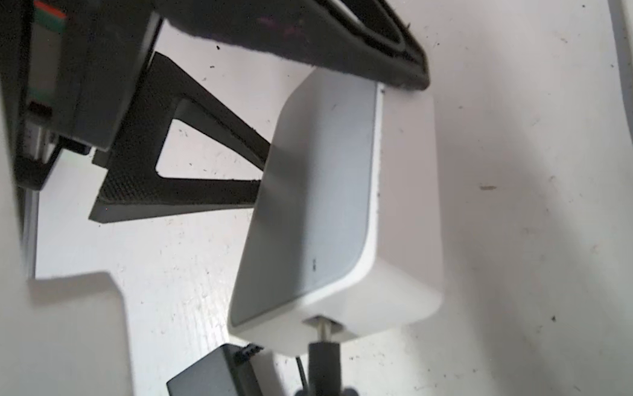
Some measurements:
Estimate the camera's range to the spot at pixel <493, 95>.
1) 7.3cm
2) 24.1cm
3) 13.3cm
2
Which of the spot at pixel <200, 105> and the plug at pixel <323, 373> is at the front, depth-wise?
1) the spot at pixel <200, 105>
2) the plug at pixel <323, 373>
2
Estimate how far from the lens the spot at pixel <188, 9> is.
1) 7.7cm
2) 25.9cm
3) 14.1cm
1
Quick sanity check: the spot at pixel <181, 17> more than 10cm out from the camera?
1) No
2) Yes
1
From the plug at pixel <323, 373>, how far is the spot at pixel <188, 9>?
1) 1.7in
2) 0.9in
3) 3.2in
3
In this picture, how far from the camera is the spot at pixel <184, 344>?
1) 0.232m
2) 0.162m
1
